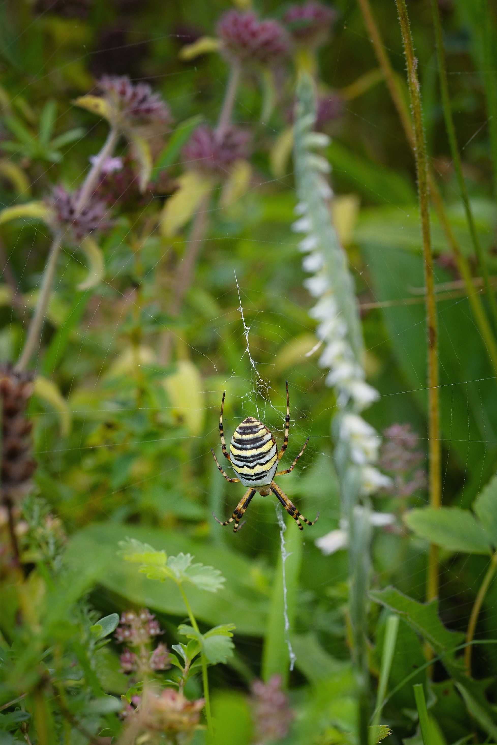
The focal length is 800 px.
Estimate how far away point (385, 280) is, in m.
0.215
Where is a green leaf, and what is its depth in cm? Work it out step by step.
Pixel: (170, 601)
Opposite edges: (68, 542), (267, 604)
Size in the image = sqrt((267 - 68)^2 + (604 - 542)^2) = 208 px
True size ≈ 4.5 cm
Distance = focal length * true size / size in the image = 800 * 4.5 / 208 = 17.3 cm
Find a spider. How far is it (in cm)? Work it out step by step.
Pixel: (257, 464)
Opposite edges: (224, 391), (300, 530)
Size in the image = sqrt((300 - 224)^2 + (530 - 391)^2) = 158 px
True size ≈ 3.7 cm
Distance = focal length * true size / size in the image = 800 * 3.7 / 158 = 18.7 cm
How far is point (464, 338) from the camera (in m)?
0.203
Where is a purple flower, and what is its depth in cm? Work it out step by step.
Pixel: (252, 38)
Opposite edges: (217, 27), (288, 49)
Size in the image = sqrt((288 - 217)^2 + (49 - 27)^2) = 74 px
True size ≈ 1.9 cm
Distance = focal length * true size / size in the image = 800 * 1.9 / 74 = 20.5 cm
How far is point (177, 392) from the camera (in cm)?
18.7
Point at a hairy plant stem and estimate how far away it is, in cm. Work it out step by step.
Pixel: (185, 272)
Opposite edges: (160, 363), (208, 194)
Size in the image = sqrt((208 - 160)^2 + (363 - 194)^2) = 176 px
True size ≈ 4.6 cm
Distance = focal length * true size / size in the image = 800 * 4.6 / 176 = 20.9 cm
